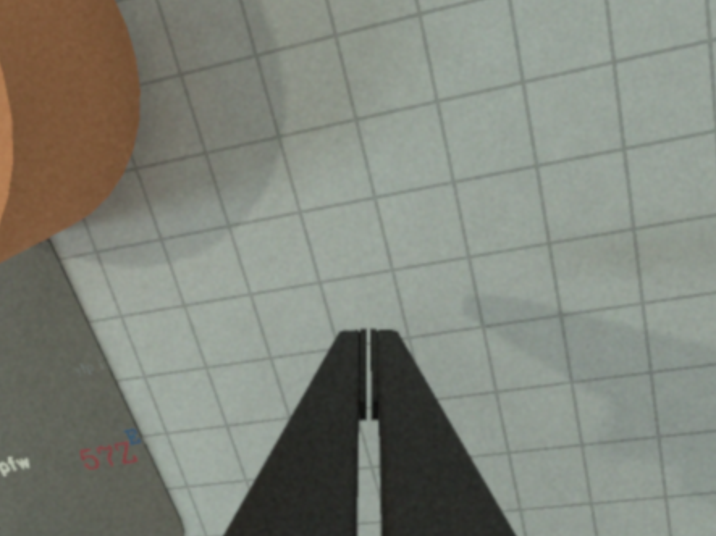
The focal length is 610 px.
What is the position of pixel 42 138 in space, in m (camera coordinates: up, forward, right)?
(0.026, 0.122, -0.063)

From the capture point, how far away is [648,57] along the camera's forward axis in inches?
5.31

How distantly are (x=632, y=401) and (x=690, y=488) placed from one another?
33mm

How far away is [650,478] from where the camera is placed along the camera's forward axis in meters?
0.177

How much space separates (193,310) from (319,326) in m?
0.037

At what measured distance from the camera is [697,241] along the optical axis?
0.149 metres

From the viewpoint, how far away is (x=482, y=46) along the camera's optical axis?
0.140 m

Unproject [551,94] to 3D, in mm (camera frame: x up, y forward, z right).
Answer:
(41, 141, 46)

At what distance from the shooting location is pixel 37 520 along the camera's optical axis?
0.220m

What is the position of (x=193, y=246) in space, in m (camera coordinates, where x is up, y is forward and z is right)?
(0.006, 0.171, -0.046)

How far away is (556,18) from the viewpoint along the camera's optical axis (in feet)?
0.443

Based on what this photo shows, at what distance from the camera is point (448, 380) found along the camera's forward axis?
175 mm

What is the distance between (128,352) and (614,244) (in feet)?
0.467

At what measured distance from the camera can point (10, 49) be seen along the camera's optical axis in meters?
0.111

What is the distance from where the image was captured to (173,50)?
0.497 ft
